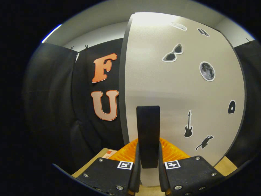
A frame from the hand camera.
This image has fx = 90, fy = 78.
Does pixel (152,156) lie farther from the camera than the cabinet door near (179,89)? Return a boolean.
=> False
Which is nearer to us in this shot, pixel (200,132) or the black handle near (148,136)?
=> The black handle near (148,136)
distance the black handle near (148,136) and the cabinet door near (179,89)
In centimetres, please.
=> 10.2 centimetres
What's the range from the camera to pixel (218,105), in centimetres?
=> 11.7 centimetres
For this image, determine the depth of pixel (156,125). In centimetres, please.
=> 10.4 centimetres
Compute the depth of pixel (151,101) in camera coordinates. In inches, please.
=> 5.8 inches
